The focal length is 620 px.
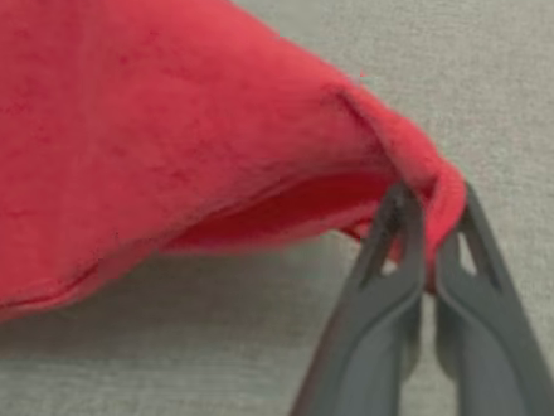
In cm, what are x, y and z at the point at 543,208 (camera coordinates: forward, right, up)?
(18.3, 8.3, -0.1)

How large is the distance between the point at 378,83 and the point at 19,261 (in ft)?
0.427

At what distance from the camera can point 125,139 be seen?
130 mm

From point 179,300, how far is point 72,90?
64 millimetres

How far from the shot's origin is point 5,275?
157 millimetres

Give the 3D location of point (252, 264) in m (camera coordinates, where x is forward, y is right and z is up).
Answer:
(0.182, -0.006, -0.015)

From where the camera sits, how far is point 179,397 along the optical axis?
0.164 m

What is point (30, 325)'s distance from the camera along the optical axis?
0.591 ft

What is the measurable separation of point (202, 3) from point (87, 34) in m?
0.025

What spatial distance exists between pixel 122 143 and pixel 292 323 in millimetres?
68

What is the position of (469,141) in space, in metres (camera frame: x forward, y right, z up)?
(0.202, 0.065, 0.022)

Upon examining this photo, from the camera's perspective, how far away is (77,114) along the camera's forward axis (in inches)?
5.50

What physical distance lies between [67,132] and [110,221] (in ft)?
0.076

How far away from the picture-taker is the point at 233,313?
17.4 centimetres

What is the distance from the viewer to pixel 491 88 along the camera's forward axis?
221mm

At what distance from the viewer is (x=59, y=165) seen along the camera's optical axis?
0.146 m

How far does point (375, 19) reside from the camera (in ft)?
0.836
